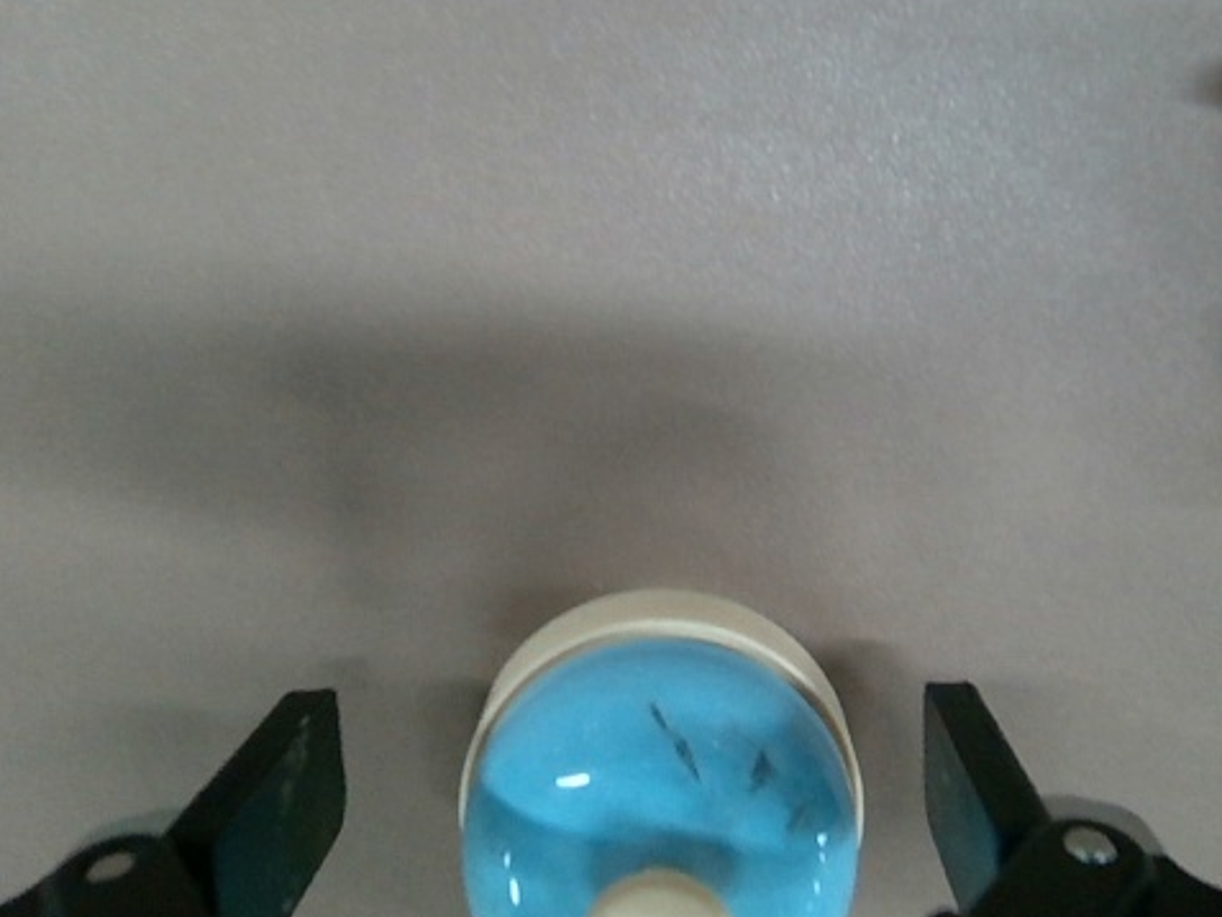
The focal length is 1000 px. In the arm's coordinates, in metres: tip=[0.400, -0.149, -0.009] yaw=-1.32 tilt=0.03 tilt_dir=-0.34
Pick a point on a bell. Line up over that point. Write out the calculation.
Bell: pixel (662, 787)
Spot straight below the gripper: (631, 705)
Error right in the picture ≈ 0.005 m
Error up in the picture ≈ 0.004 m
Picture right, in the arm's axes = (cos(yaw), sin(yaw)) = (cos(-1.32), sin(-1.32)) = (0.248, -0.969)
Picture up, in the arm's axes = (-sin(yaw), cos(yaw)) = (0.969, 0.248)
Move = error right × picture right + error up × picture up = 0.005 × (0.248, -0.969) + 0.004 × (0.969, 0.248) = (0.005, -0.004) m
New position = tip + move = (0.400, -0.149) + (0.005, -0.004) = (0.405, -0.153) m
Length of the move = √(0.005² + (-0.004)²) = 0.006 m
Already lined up (within 0.02 m)? 0.006 < 0.02, so yes
